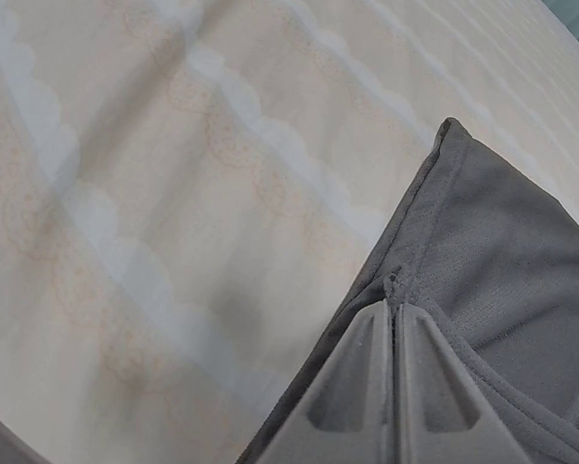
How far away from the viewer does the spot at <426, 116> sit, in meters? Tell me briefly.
The distance between the lens and the spot at <426, 116> is 0.169 meters.
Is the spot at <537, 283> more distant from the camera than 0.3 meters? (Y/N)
N
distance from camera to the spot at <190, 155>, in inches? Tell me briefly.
The z-distance from the camera to the spot at <190, 155> is 4.7 inches.
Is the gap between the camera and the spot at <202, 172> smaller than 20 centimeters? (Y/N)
Y
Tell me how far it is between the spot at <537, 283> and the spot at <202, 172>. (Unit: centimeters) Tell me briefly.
From the spot at <537, 283> to the spot at <202, 172> it is 18.4 centimeters.
